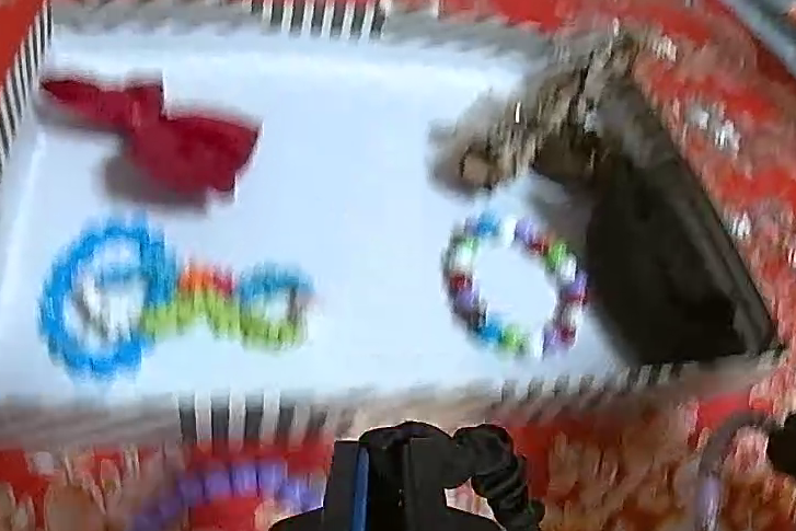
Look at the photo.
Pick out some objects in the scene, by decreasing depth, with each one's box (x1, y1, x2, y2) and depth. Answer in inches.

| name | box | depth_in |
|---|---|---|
| colorful beaded bracelet | [442, 213, 588, 357] | 11.8 |
| black pouch | [586, 86, 777, 366] | 10.5 |
| red hair bow | [41, 77, 258, 197] | 10.2 |
| colorful beaded bracelet | [38, 222, 312, 378] | 9.6 |
| blue beaded bracelet | [38, 222, 176, 379] | 9.1 |

